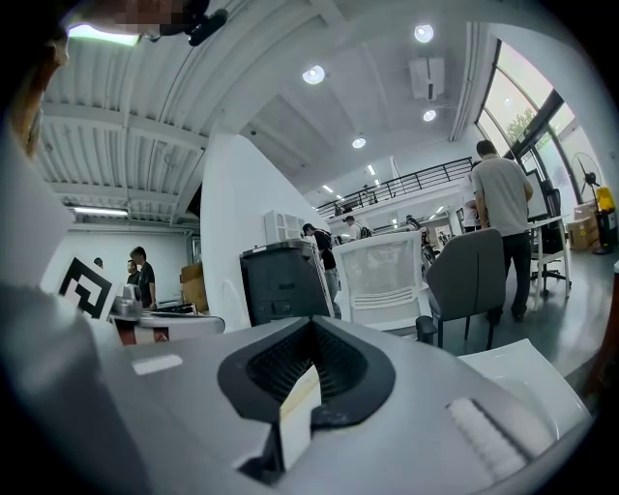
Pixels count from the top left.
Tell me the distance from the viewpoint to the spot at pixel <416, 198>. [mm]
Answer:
4271 mm
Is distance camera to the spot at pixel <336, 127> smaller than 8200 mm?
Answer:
yes
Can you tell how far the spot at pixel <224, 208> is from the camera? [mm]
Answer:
1074 mm
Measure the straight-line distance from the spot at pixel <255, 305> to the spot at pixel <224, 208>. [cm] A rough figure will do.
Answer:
83 cm
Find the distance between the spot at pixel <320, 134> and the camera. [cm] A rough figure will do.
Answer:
476 cm
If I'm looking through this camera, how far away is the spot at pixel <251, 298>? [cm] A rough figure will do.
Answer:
108 cm
